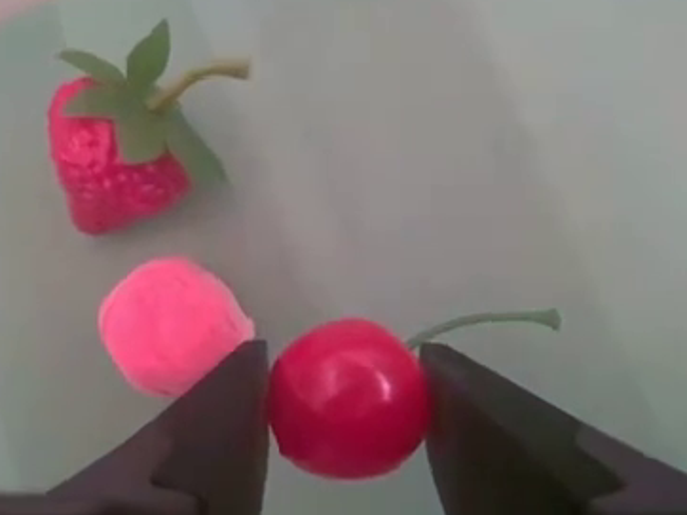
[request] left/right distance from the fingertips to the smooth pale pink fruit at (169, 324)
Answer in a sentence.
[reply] Lining my fingers up with the smooth pale pink fruit at (169, 324) takes a sideways move of 0.032 m left.
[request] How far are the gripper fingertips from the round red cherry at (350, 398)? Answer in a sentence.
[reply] The gap between the jaw tips and the round red cherry at (350, 398) is about 0.013 m.
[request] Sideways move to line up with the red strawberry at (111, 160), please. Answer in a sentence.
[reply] The lateral offset of the red strawberry at (111, 160) from the gripper fingertips is 0.044 m left.
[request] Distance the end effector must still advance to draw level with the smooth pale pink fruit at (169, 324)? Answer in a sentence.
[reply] The fingertips would draw level with the smooth pale pink fruit at (169, 324) after a forward move of 0.016 m.
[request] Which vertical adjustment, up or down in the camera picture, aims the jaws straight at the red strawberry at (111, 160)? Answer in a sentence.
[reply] To line up on the red strawberry at (111, 160), the camera view shows the gripper should go up.
